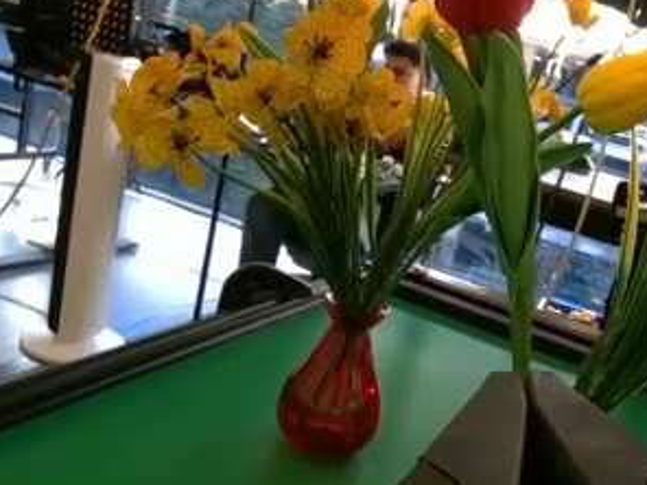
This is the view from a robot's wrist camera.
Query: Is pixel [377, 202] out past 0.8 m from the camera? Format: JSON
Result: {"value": false}
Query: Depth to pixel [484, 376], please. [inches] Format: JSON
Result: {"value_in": 25}
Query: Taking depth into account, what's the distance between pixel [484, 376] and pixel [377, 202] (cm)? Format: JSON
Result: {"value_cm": 32}
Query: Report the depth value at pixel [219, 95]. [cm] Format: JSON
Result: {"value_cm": 32}
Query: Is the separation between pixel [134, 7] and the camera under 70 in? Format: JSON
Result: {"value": false}
